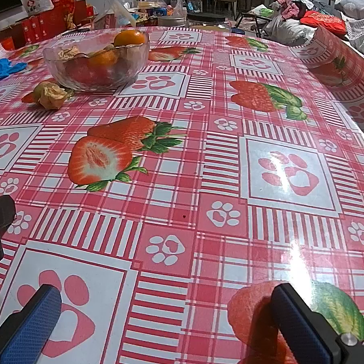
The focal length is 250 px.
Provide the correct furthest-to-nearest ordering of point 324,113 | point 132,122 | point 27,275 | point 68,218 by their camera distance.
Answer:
1. point 324,113
2. point 132,122
3. point 68,218
4. point 27,275

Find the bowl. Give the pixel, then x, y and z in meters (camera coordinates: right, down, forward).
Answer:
(96, 61), at (-0.082, -0.124, 0.219)

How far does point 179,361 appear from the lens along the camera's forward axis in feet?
0.284

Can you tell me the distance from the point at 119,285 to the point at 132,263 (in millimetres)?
14

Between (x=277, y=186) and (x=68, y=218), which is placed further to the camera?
(x=277, y=186)

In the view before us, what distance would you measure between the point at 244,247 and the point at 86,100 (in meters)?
0.216

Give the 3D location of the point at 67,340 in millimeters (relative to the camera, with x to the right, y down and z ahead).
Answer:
(-53, 72, 88)

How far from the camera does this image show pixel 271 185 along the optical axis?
0.162 m

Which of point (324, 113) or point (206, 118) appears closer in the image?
point (206, 118)

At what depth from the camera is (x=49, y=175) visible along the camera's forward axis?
6.44 inches

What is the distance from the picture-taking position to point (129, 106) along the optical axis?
22.8 centimetres

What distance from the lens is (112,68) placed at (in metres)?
0.235

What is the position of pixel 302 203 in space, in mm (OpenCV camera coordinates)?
(81, 12, 152)

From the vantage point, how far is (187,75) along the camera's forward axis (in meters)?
0.286

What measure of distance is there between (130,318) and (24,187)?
122 millimetres

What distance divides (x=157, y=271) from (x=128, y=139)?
0.110m

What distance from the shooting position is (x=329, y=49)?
0.345 meters

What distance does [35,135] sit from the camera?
0.652 ft
